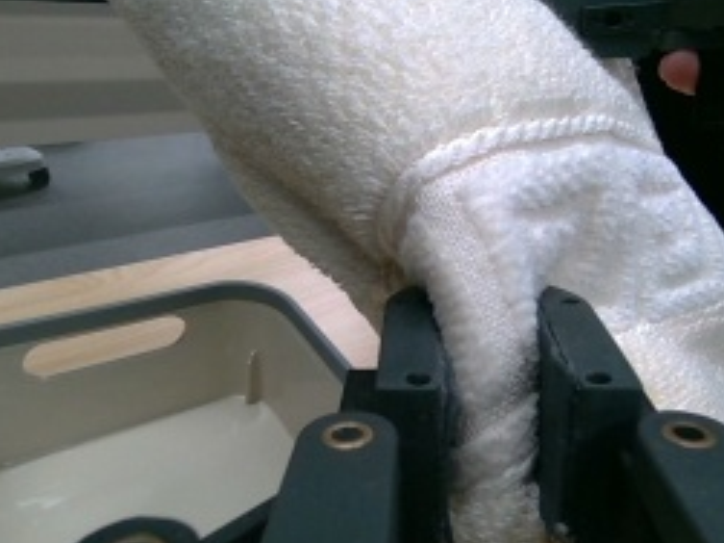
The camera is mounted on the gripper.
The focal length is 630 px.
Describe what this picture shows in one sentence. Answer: A dark gripper is pinching a white towel beside an open container on a light wooden surface.
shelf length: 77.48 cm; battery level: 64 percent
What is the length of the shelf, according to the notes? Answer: 77.48 cm
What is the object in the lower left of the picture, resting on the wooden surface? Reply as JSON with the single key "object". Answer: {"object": "plastic bin"}
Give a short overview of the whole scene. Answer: A cream-white terry towel is held between the two dark jaws of a gripper and fills much of the view. To the left, an empty beige container with a grey rim and a handle slot sits on a pale wooden surface. Behind it is a dark grey area, and a fingertip shows near the top right.
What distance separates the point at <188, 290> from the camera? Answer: Maybe 373 millimeters.
